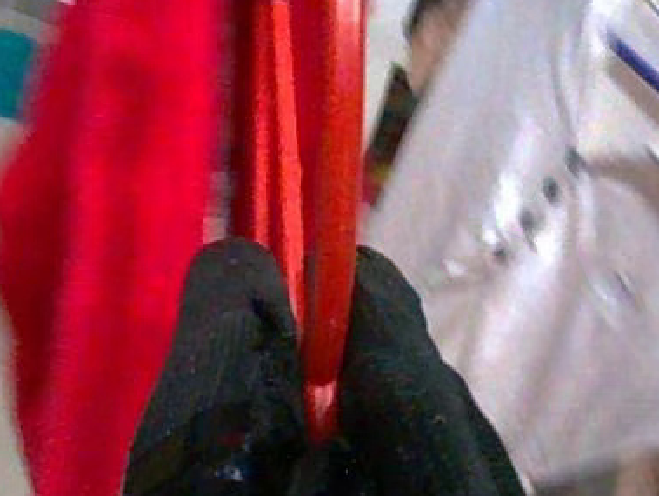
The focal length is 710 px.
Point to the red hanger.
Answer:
(326, 126)

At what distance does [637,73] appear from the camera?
1.193 ft

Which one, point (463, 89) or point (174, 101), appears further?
point (463, 89)

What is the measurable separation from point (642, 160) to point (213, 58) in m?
0.274

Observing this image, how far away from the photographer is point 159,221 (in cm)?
13.3

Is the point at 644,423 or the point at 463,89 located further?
the point at 463,89

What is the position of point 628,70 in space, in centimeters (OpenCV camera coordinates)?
(14.9, -8.9, 36.9)

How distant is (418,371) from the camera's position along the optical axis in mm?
70

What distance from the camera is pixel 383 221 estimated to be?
57.7cm

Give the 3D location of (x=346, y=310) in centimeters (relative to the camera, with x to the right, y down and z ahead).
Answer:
(0.2, 0.6, 7.2)

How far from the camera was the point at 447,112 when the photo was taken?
504mm

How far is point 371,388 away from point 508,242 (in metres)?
0.389

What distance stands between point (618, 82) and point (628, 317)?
0.118 m

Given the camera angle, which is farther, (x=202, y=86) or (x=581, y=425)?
(x=581, y=425)

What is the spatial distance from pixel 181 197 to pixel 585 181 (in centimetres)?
30.6

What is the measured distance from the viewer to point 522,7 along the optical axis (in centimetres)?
43.8

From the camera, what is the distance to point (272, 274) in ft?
0.252

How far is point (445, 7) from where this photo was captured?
0.531 m
